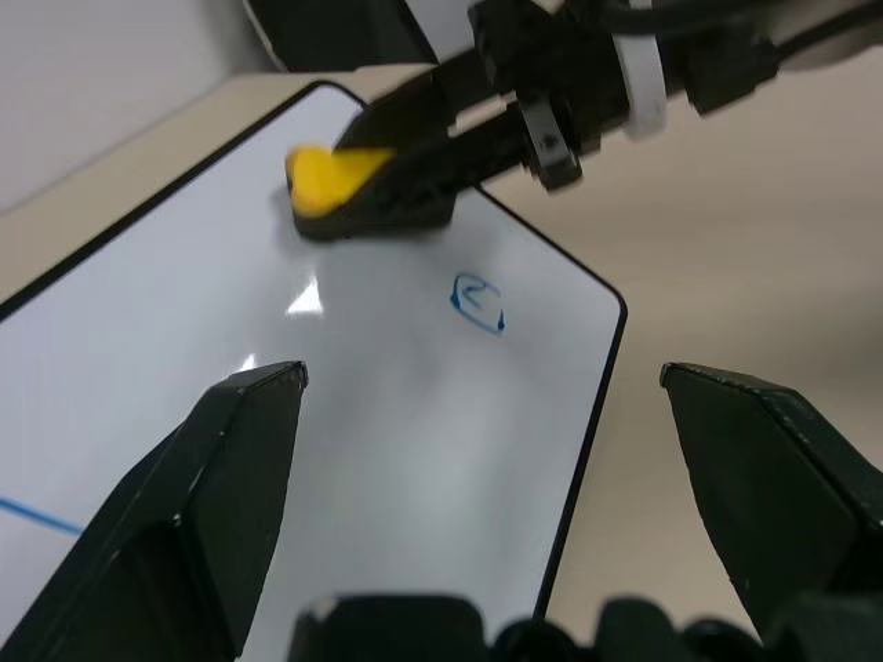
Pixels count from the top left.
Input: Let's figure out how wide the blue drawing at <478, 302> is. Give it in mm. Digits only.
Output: 28
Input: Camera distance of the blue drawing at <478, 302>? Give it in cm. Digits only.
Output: 24.5
